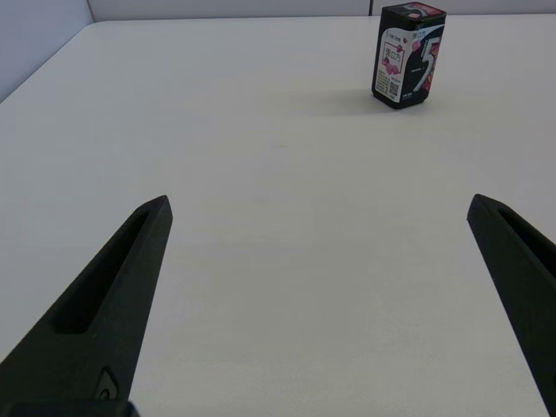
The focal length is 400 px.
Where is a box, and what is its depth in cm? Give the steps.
Position in the image: (409, 55)
Endpoints: (376, 50), (435, 60)
Size in pixels = √((435 - 376)² + (60 - 50)²) = 60 px
Actual size ≈ 5.2 cm
Distance from the camera = focal length · actual size / size in pixels = 400 · 5.2 / 60 = 34.7 cm
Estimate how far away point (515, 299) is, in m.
0.095
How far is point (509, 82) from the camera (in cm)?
40.0
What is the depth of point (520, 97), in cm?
37.7
